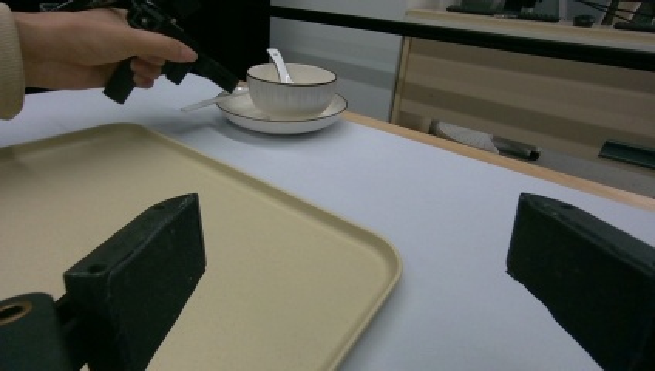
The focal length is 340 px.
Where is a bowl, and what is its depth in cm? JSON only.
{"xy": [298, 99], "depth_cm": 39.5}
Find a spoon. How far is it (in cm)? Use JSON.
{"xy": [278, 57], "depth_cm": 47.1}
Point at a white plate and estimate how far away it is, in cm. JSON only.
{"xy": [280, 127], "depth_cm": 40.0}
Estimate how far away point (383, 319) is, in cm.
20.1
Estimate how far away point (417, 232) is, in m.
0.28
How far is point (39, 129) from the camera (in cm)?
39.9
